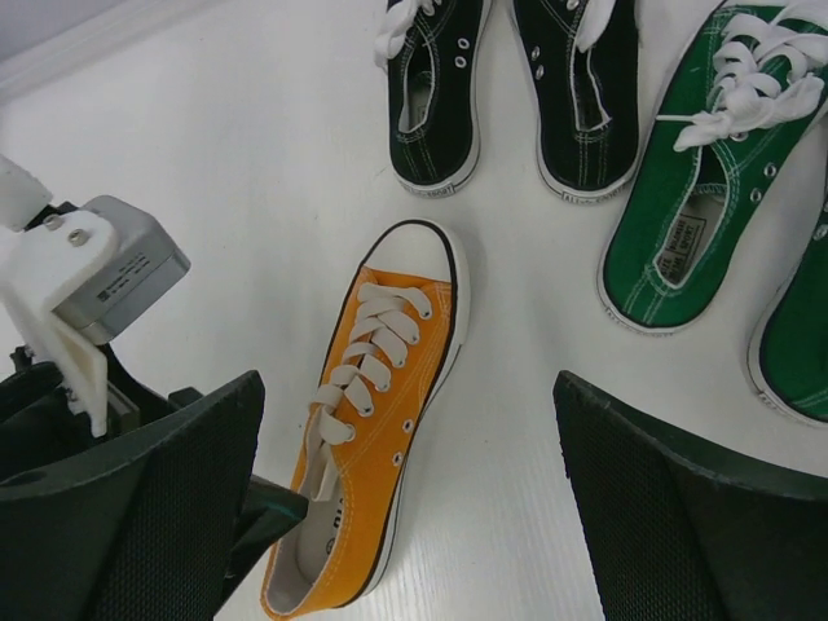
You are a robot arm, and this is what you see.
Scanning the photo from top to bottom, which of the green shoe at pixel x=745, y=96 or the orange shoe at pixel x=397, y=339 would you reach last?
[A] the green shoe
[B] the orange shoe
B
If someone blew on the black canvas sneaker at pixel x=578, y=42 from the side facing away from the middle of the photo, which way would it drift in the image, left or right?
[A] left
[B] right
A
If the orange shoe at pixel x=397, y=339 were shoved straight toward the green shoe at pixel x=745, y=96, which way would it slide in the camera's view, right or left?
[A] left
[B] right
B
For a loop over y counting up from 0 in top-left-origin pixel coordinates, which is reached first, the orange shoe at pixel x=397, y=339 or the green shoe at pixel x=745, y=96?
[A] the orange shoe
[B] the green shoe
B
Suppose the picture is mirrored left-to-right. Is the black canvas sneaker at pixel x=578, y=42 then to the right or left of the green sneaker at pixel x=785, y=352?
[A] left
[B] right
B
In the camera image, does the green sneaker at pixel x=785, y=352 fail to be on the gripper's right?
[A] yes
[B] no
B
